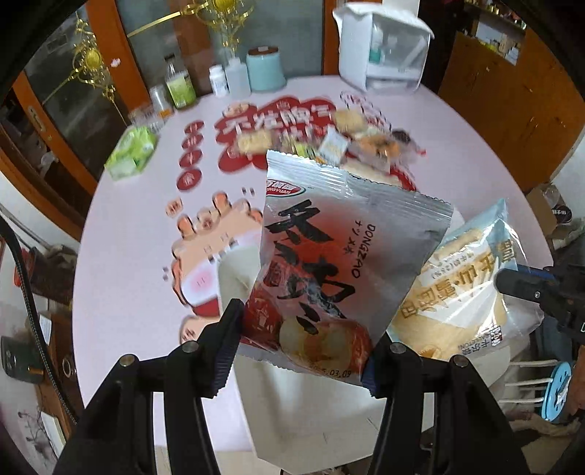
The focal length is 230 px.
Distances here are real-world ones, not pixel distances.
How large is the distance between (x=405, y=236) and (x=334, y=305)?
3.6 cm

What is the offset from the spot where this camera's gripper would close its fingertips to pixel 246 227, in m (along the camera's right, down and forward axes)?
(-0.067, -0.065, 0.206)

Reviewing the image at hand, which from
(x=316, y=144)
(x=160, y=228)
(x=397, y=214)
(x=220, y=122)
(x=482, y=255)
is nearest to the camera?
(x=397, y=214)

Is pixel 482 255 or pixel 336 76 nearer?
pixel 482 255

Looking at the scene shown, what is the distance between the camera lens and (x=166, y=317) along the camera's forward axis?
0.918ft

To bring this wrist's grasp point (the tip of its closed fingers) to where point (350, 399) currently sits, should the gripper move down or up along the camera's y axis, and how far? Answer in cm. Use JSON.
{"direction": "down", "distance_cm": 15.3}

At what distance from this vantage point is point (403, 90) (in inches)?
20.47

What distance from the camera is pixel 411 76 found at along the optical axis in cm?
45.4

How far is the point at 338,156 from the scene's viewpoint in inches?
13.77

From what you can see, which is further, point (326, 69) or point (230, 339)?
point (326, 69)

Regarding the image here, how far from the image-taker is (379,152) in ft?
1.138

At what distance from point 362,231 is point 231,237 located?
0.921 ft

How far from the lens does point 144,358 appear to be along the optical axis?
0.825ft

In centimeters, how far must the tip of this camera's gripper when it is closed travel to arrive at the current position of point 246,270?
15.3

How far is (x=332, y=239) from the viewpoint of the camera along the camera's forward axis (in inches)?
3.14

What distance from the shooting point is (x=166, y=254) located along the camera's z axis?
32.3 cm

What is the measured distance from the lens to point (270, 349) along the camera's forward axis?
9.2cm

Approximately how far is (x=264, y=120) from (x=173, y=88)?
29.8 centimetres

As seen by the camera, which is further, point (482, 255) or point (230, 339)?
point (482, 255)

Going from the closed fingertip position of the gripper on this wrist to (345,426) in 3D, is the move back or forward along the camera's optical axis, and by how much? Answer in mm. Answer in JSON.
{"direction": "forward", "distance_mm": 74}

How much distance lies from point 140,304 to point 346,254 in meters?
0.341

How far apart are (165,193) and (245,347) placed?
386 millimetres

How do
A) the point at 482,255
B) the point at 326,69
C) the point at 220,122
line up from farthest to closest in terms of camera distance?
the point at 326,69 > the point at 220,122 > the point at 482,255

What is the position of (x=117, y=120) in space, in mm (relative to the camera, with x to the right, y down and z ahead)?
(-630, -463, 535)

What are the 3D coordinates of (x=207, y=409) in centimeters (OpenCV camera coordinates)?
(-10.9, 21.2, 22.4)

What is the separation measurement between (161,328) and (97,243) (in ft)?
0.856

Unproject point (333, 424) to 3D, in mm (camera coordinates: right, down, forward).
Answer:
(52, 218, 210)
